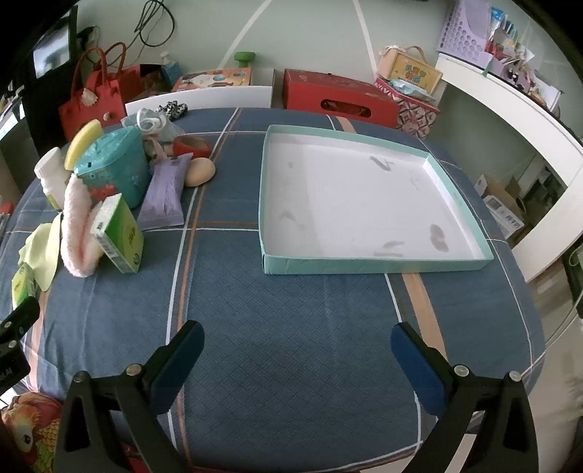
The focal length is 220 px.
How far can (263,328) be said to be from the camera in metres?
0.170

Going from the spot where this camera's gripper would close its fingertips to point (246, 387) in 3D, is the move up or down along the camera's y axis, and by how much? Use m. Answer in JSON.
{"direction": "down", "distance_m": 0.060}

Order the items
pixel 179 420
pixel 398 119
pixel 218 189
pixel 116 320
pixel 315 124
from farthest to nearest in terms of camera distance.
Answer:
pixel 398 119 → pixel 315 124 → pixel 218 189 → pixel 116 320 → pixel 179 420

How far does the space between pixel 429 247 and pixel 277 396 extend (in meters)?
0.235

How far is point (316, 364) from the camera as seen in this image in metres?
0.160

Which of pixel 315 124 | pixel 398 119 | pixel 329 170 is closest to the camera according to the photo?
pixel 329 170

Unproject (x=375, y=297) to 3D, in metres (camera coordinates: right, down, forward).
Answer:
(0.075, 0.038, 0.197)

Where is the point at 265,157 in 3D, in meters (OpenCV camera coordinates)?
(-0.037, -0.127, 0.265)

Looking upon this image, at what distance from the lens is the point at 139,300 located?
16.3 centimetres

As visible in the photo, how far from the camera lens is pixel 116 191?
0.615 ft

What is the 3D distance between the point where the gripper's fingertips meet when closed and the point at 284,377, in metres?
0.059

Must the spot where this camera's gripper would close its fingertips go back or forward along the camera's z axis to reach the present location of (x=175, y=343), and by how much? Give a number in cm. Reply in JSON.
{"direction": "back", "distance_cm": 5.0}

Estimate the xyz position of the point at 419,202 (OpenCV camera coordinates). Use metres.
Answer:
(0.181, -0.080, 0.284)

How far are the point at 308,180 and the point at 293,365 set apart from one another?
0.214m

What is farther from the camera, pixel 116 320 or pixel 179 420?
pixel 116 320

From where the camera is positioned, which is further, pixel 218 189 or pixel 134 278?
pixel 218 189

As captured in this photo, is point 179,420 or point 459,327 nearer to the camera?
point 179,420

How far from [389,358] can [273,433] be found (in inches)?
4.47

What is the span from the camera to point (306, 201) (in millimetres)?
251

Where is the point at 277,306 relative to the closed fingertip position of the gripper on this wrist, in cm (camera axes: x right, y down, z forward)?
(-1.6, 0.5, 5.2)

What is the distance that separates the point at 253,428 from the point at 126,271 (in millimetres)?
180

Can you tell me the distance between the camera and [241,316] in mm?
173

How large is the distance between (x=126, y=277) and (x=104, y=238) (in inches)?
2.11

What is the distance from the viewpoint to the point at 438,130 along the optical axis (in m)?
0.781

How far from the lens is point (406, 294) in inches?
7.97

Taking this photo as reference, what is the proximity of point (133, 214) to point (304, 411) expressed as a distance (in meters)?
0.275

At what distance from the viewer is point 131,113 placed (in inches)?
15.28
